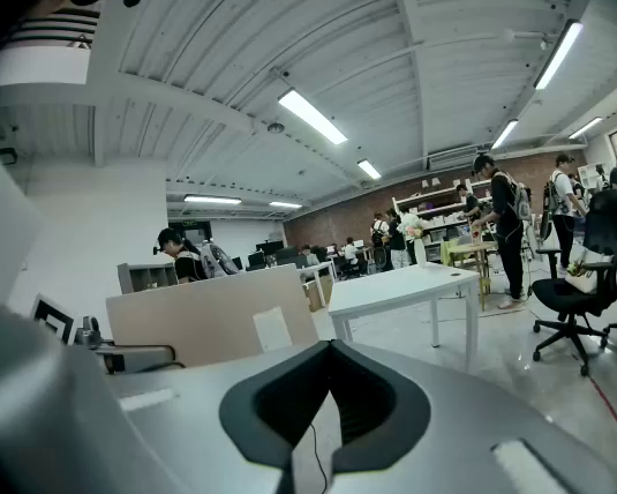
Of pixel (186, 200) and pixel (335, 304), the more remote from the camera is pixel (186, 200).
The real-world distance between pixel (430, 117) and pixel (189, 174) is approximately 435 cm.
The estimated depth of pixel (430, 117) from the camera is 219 cm.
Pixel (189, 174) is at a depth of 285 cm.
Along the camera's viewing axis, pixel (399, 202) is 418 cm out.
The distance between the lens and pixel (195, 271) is 135 cm.
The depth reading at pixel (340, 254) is 516 cm.
